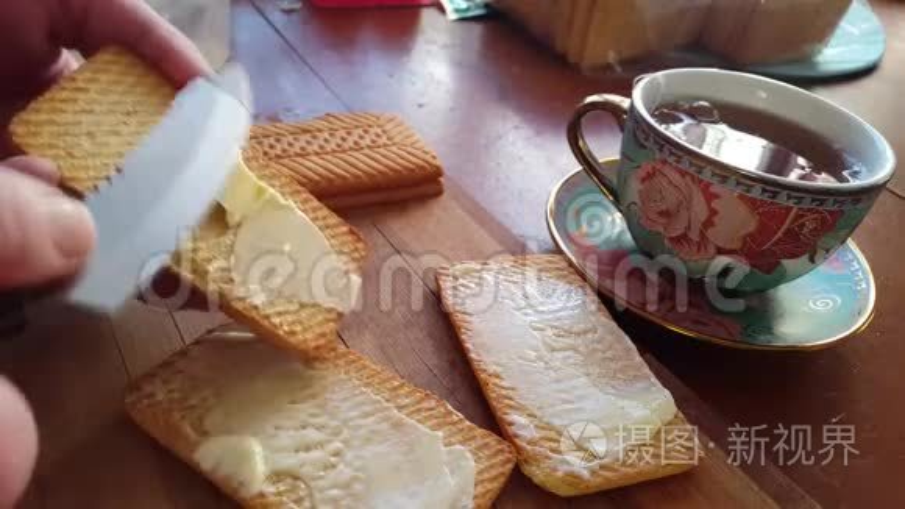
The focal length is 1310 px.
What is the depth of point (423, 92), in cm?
61.5
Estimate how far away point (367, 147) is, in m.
0.532
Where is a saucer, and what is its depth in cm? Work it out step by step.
Pixel: (702, 313)
Opposite edges: (550, 231), (862, 328)
Span in the image = √((862 - 550)² + (328 - 231)²) = 327 px
Actual span ≈ 12.5 cm
Depth = focal length · actual span / span in the image = 1310 · 12.5 / 327 = 50.1 cm
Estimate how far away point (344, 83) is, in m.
0.608
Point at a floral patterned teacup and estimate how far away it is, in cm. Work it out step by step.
Pixel: (727, 194)
Opposite edges: (571, 147), (868, 210)
Span in the image = √((868 - 571)² + (210 - 147)²) = 304 px
Actual span ≈ 11.1 cm
Depth = focal length · actual span / span in the image = 1310 · 11.1 / 304 = 47.8 cm
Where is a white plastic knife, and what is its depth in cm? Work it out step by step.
Pixel: (163, 189)
Opposite edges: (85, 305), (241, 71)
Span in the image = √((241 - 85)² + (305 - 71)²) = 281 px
Actual span ≈ 9.3 cm
Depth = focal length · actual span / span in the image = 1310 · 9.3 / 281 = 43.4 cm
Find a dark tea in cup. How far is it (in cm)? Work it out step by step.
Pixel: (755, 141)
Opposite edges: (654, 110), (860, 172)
Span in the image = √((860 - 654)² + (172 - 110)²) = 215 px
Actual span ≈ 8.3 cm
Depth = focal length · actual span / span in the image = 1310 · 8.3 / 215 = 50.6 cm
